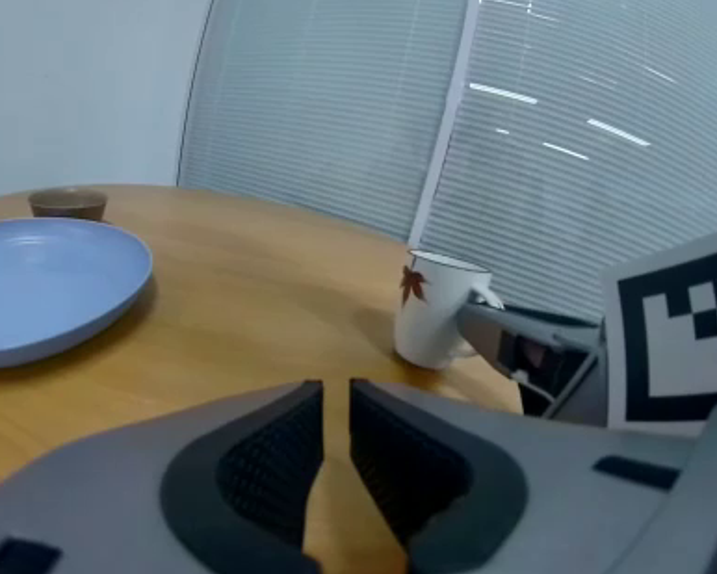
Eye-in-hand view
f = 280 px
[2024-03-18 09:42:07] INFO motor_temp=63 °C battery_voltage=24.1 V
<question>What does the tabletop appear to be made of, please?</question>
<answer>Wood, or something wood-like.</answer>
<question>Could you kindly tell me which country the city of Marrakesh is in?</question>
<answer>Marrakesh is in Morocco.</answer>
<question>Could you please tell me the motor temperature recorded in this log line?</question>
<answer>The recorded motor temperature is 63 °C.</answer>
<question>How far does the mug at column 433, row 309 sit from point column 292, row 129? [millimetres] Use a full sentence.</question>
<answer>A string stretched from point column 292, row 129 to the mug at column 433, row 309 would measure 847 mm.</answer>
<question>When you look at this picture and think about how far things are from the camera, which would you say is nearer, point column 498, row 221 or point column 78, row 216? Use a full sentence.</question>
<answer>Comparing point column 498, row 221 with point column 78, row 216, the nearer to the camera is point column 78, row 216.</answer>
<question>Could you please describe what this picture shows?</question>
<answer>A gripper's dark fingertips are in the foreground, while another gripper with a black-and-white marker is by a white mug with a leaf design on a round table that also holds a blue plate and a small brownish bowl.</answer>
